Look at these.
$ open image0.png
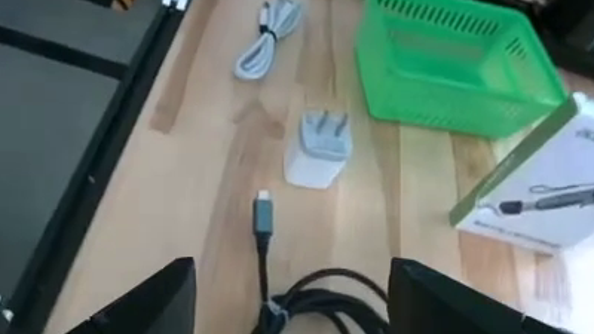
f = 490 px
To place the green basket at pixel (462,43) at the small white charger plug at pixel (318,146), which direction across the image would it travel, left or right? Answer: Left.
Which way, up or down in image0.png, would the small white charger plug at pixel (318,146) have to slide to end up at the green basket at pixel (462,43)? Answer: Up.
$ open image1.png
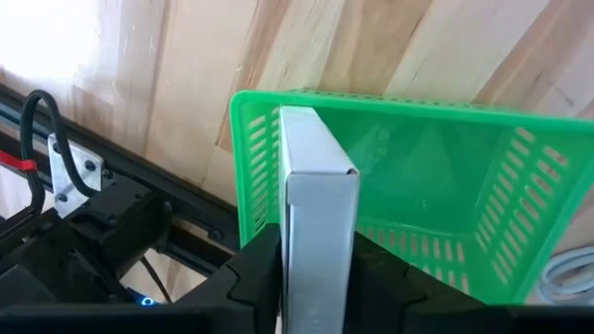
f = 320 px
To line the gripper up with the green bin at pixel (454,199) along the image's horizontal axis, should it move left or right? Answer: Right.
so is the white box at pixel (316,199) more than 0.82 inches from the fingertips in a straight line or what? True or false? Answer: True.
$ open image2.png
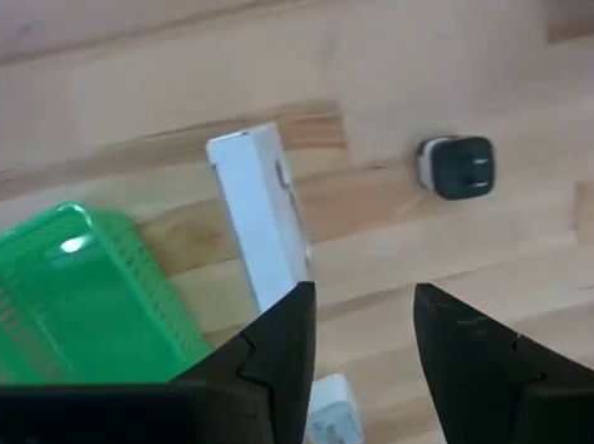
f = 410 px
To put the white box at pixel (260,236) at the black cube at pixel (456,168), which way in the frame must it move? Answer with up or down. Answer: Up.
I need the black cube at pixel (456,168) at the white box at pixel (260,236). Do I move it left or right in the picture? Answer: Left.
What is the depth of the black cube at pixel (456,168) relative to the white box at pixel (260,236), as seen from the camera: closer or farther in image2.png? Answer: Farther.
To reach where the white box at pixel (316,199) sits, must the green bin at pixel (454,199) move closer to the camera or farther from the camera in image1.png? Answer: Closer.
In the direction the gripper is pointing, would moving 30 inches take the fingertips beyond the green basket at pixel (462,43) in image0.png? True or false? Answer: True.
